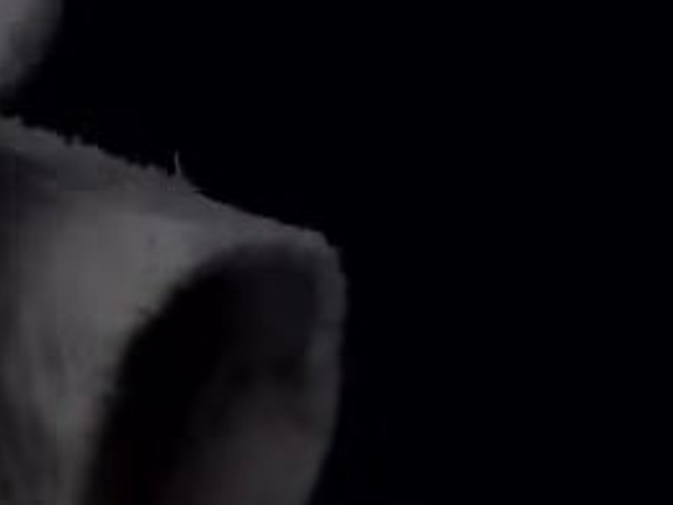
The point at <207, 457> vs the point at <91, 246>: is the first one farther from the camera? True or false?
true
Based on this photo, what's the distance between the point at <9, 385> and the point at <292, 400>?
Roughly 0.033 m in a straight line.
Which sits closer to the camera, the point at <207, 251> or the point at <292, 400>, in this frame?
Looks like the point at <207, 251>.
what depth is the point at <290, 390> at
0.138 m, roughly.
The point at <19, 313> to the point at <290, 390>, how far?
0.033 m
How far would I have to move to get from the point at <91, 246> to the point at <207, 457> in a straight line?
Close to 0.032 m.
